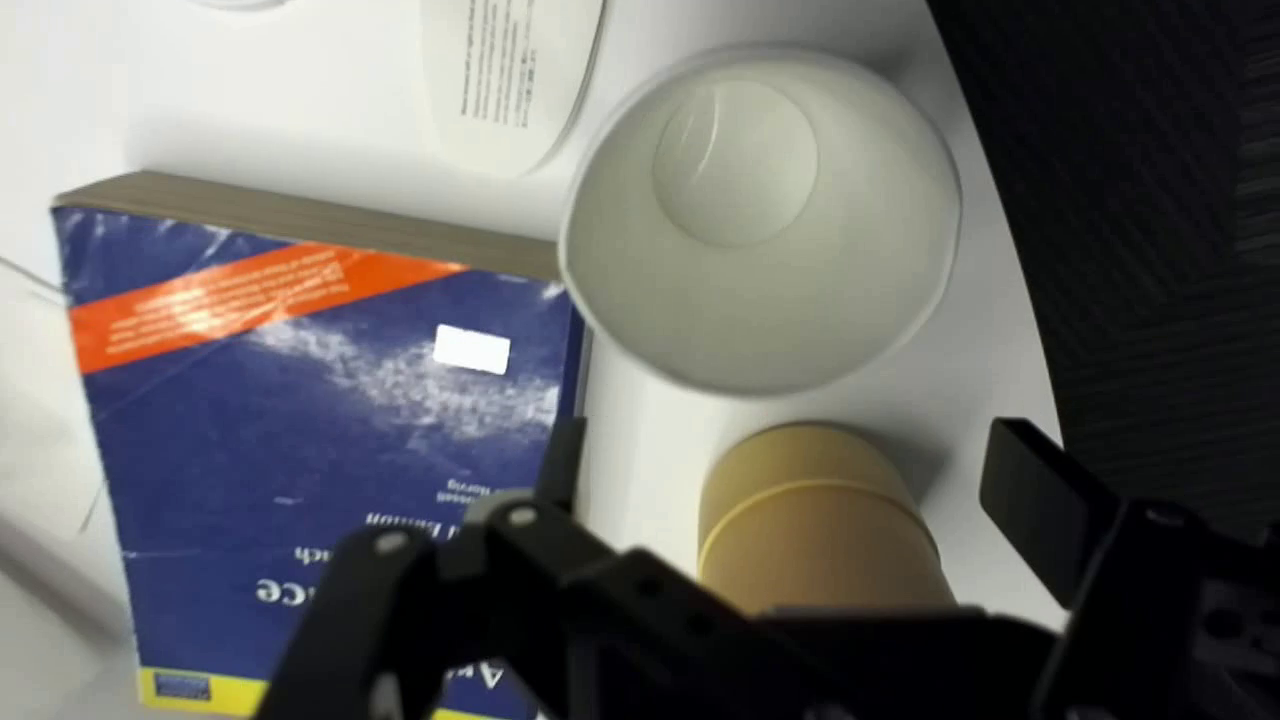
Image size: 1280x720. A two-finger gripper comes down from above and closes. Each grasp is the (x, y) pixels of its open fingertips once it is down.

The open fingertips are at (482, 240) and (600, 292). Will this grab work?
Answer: No

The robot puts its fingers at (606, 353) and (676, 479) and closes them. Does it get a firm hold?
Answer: No

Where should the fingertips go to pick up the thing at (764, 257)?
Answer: [[541, 109], [661, 175]]

